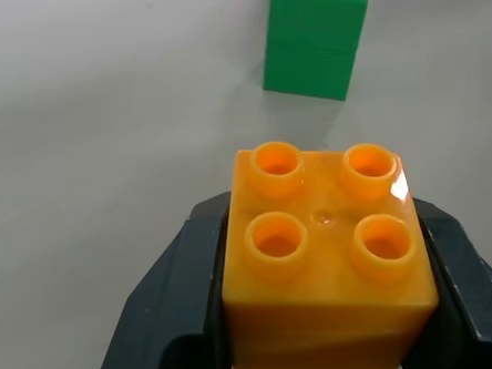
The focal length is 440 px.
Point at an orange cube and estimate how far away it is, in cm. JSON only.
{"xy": [330, 296], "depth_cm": 6.4}
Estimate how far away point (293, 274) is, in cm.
6.5
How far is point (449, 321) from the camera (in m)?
0.062
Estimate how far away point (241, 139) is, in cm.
15.7
